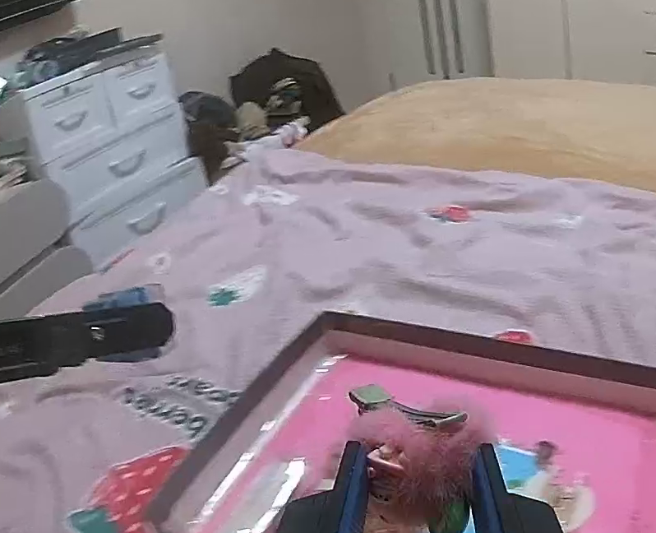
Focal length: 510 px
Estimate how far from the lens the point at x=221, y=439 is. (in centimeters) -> The camera is 32.9cm from the point at x=221, y=439.
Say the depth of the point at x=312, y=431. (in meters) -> Its depth is about 0.353m.
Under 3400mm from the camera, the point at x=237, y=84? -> yes
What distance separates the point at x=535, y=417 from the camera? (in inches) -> Maybe 12.4in.
